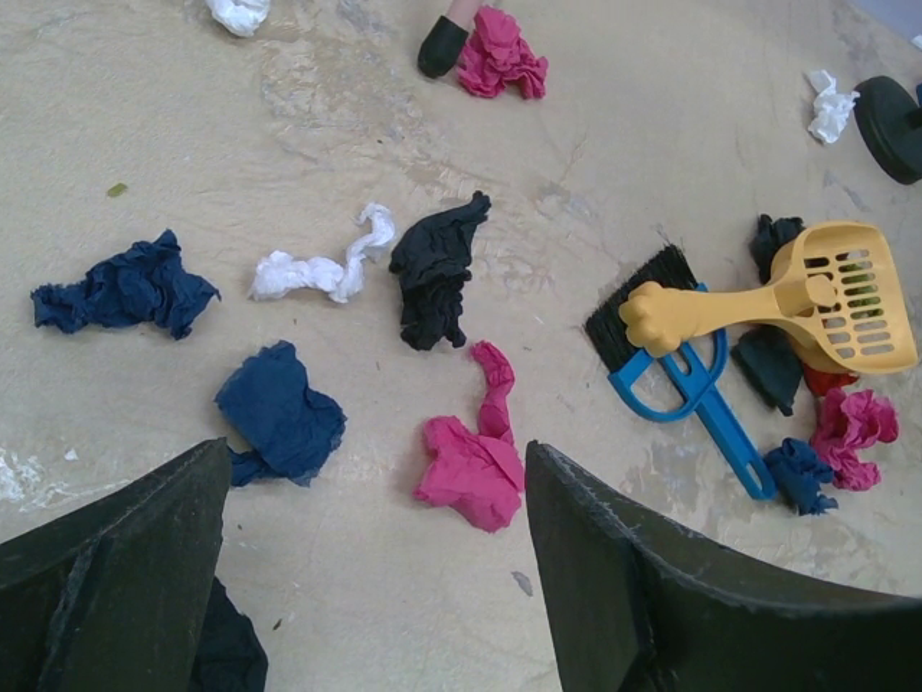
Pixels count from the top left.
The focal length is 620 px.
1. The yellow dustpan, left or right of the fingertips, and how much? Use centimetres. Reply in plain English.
For the fingers to line up with the yellow dustpan, the hand should shift 27.5 cm to the right.
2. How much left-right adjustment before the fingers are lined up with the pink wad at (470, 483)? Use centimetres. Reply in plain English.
The left-right offset of the pink wad at (470, 483) with respect to the end effector is 3.3 cm to the right.
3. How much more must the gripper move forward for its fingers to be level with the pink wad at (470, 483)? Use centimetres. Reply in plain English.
Only counting the approach direction, the pink wad at (470, 483) is forward of the fingertip plane by 5.0 cm.
